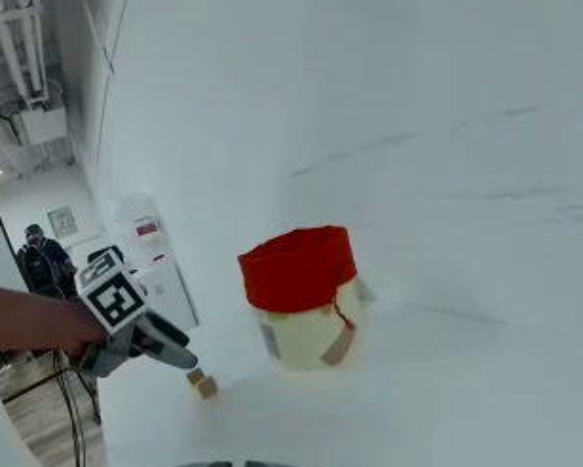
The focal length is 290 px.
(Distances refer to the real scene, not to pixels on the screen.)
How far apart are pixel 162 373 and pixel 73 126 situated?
436.3 cm

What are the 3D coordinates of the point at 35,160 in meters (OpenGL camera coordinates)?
(-4.017, 1.501, -3.729)

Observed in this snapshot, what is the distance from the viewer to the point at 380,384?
0.34m

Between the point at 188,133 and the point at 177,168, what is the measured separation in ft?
0.76

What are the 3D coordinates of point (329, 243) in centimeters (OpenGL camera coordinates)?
(5.2, -1.3, -40.7)

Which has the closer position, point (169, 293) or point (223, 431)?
point (223, 431)

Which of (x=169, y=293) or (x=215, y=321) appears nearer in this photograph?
(x=215, y=321)

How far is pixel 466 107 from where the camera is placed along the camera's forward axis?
1.333 ft

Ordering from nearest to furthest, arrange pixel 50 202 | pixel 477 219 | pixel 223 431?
1. pixel 223 431
2. pixel 477 219
3. pixel 50 202

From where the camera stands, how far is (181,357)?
1.188 feet

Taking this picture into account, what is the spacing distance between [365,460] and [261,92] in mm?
767

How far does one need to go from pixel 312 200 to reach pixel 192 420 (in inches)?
20.90

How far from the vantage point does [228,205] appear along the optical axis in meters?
1.00

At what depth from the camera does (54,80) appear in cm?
237.4

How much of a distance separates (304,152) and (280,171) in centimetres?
10.2

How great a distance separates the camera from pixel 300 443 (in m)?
0.27

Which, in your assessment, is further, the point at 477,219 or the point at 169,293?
the point at 169,293

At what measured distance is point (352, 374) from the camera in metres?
0.38

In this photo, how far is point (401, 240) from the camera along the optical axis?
0.55 m

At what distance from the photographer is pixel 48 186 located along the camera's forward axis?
156.64 inches

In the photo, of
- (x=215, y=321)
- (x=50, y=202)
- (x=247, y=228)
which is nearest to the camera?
(x=215, y=321)

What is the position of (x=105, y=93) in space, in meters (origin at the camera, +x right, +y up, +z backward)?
(-1.244, 1.078, -1.809)

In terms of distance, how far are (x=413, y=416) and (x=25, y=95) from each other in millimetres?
3547
